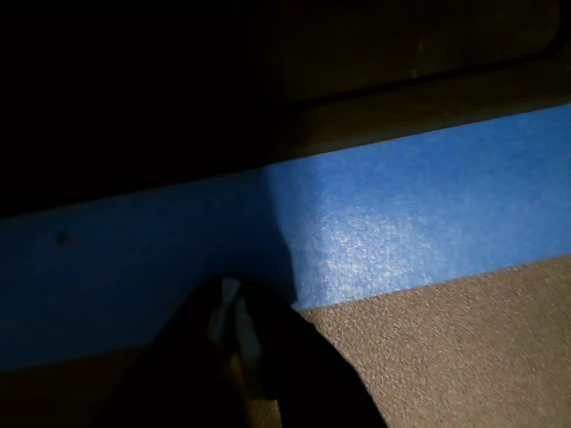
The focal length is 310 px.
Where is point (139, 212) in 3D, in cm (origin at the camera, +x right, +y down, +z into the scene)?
(-3.7, -0.7, 9.6)

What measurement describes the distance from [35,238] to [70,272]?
0.59 inches

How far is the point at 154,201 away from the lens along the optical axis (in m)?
0.096

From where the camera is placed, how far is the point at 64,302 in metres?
0.098

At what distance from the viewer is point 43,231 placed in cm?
9.6

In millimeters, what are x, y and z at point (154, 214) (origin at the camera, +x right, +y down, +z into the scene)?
(-33, -6, 96)

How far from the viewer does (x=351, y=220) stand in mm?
98

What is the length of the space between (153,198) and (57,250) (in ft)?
0.111

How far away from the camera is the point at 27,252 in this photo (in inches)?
3.79

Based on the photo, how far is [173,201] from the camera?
96mm

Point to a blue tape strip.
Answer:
(402, 233)

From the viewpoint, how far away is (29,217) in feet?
0.314

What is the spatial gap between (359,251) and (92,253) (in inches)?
3.33

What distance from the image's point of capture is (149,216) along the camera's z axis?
3.78 inches

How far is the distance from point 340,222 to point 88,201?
78 millimetres
